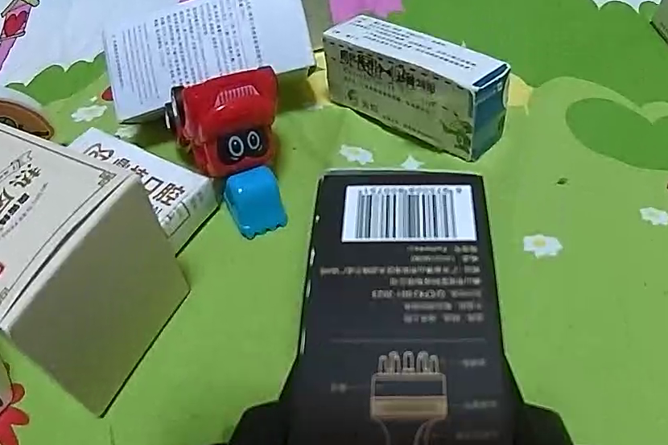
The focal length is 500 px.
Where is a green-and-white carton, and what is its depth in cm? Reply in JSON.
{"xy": [418, 83], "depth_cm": 16.7}
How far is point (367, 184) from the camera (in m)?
0.111
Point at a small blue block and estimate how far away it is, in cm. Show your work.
Location: (255, 204)
Opposite edges: (243, 170), (264, 233)
Size in the image = sqrt((264 - 243)**2 + (233 - 170)**2) = 66 px
True size ~ 2.2 cm
Distance from the camera = focal length * true size / size in the image = 500 * 2.2 / 66 = 16.7 cm
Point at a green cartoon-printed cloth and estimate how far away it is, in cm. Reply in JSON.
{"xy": [637, 301], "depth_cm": 14.3}
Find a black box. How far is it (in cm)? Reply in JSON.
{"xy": [403, 357], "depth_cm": 8.6}
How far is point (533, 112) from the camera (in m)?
0.204
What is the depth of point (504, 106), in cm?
17.6
